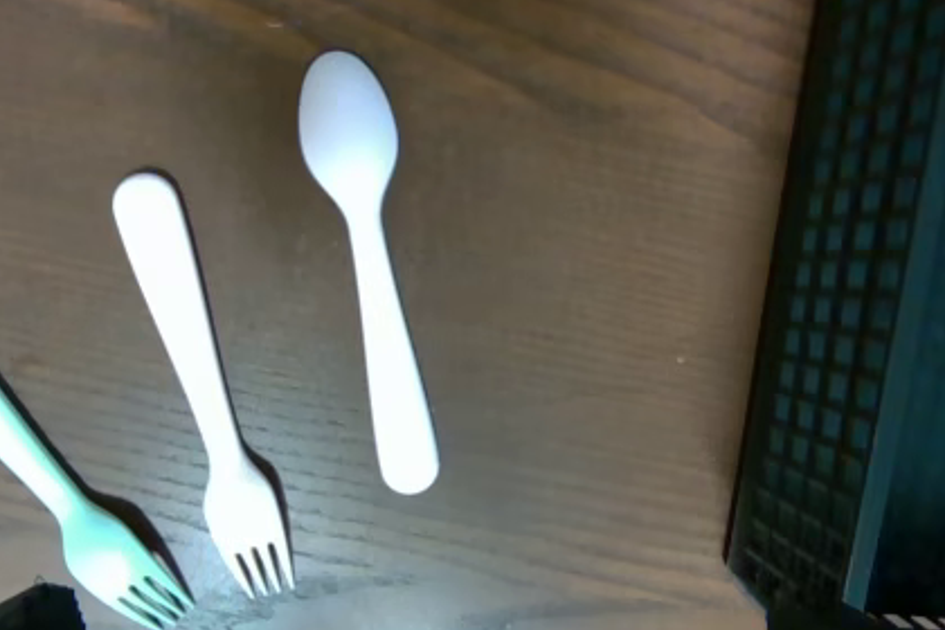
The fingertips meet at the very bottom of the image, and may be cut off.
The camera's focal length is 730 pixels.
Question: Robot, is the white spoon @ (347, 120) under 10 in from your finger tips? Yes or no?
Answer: yes

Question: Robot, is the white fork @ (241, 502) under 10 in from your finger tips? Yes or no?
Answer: yes

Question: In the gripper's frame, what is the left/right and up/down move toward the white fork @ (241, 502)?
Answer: left: 2.5 in and down: 3.6 in

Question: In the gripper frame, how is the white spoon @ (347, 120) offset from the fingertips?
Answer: left: 0.9 in, up: 1.5 in and forward: 7.7 in

